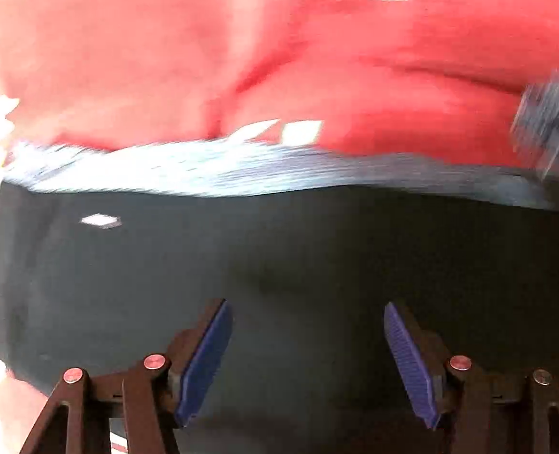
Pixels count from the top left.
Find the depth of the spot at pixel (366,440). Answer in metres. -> 0.114
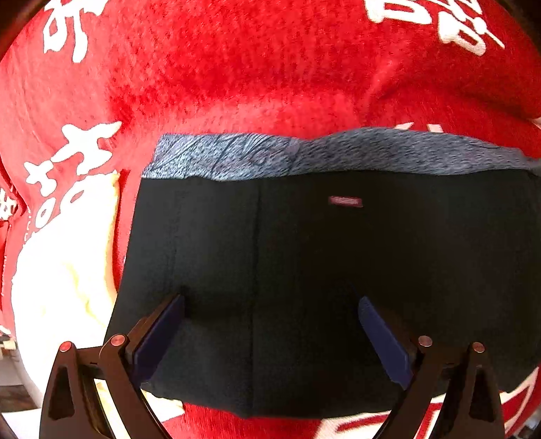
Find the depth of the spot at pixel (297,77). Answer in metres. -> 0.150
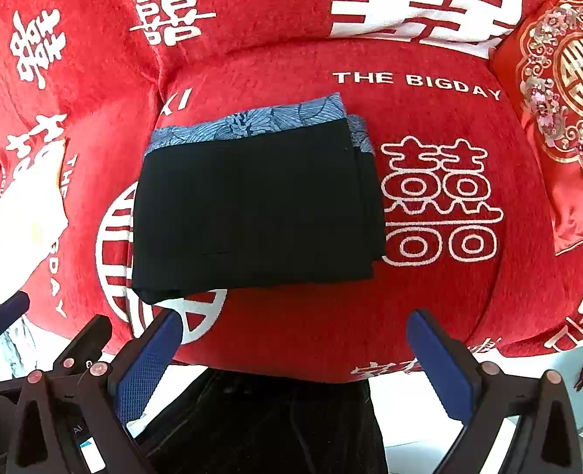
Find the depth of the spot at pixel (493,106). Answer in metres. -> 0.315
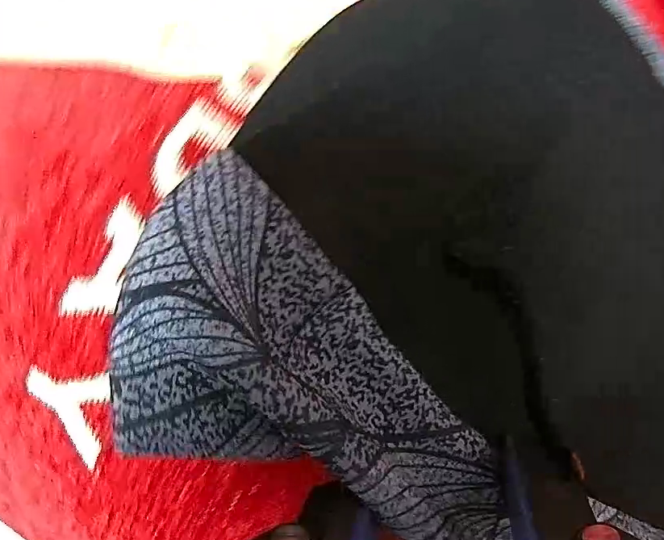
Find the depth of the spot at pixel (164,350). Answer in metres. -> 0.099
